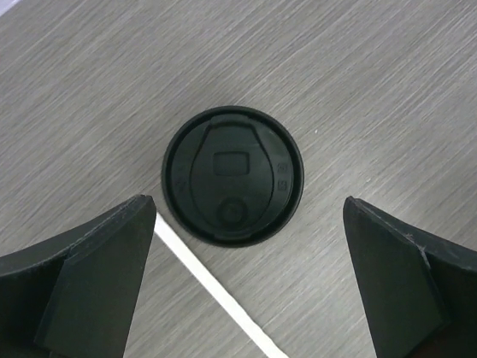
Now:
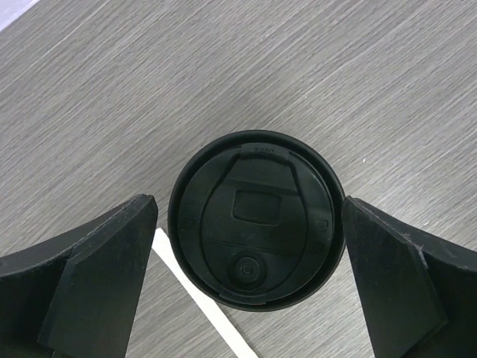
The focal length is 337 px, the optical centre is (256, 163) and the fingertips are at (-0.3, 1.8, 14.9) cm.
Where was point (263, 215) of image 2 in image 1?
[237, 169]
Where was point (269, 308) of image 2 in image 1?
[253, 242]
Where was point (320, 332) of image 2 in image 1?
[287, 277]
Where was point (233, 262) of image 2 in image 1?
[220, 209]
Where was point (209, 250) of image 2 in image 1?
[200, 203]
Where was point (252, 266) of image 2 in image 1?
[235, 209]
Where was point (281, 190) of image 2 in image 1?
[247, 147]
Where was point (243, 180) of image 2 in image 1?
[217, 145]
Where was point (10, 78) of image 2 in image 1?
out of view
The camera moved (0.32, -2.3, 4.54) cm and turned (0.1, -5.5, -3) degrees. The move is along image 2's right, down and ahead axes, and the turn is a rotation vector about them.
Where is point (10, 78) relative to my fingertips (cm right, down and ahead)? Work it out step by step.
Match in image 1: out of view, so can't triangulate
Depth by eye ≈ 27.7 cm
Right of the camera ≈ -20.5 cm
Down from the camera ≈ -7.1 cm
Offset = (right, down, depth) − fingertips = (-20.5, -7.1, 27.7) − (-0.3, 1.8, 14.9) = (-20.2, -8.9, 12.8) cm
Between the fingers? no
